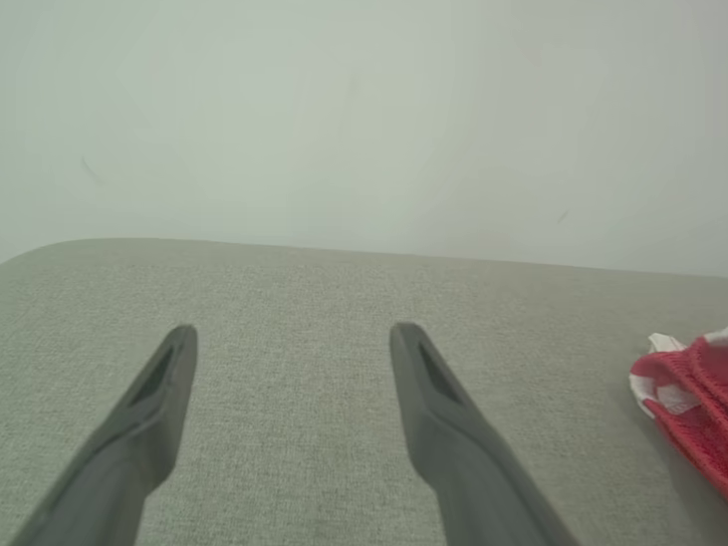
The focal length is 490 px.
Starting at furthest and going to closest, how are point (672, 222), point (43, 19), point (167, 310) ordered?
point (672, 222), point (43, 19), point (167, 310)

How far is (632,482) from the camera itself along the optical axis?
234 mm

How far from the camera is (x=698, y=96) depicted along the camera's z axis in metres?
0.597

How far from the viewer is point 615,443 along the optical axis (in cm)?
25.3

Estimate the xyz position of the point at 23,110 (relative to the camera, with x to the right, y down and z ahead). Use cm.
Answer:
(-41.5, -20.4, 54.8)

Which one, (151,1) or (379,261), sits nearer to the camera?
(379,261)

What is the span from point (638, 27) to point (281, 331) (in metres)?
0.515

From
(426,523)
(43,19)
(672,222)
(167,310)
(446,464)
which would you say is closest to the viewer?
(446,464)

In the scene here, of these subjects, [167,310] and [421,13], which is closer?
[167,310]

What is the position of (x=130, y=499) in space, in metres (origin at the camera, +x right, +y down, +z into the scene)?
(-0.036, 0.035, 0.067)

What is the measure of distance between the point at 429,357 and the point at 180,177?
0.570 meters

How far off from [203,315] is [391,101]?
36.6 cm

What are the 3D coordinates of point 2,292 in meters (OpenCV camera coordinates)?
(-0.293, 0.013, 0.349)

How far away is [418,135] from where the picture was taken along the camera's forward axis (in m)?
0.596

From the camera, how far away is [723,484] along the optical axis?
21.5cm

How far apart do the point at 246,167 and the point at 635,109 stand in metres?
0.447

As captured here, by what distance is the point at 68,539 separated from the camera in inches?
2.07

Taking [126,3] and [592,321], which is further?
[126,3]

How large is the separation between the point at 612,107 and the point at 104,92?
58.3 cm

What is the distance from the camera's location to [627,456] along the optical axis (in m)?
0.247

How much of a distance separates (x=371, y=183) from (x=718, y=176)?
40.7 centimetres

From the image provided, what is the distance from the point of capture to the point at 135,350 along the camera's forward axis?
0.282m

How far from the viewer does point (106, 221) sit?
24.04 inches
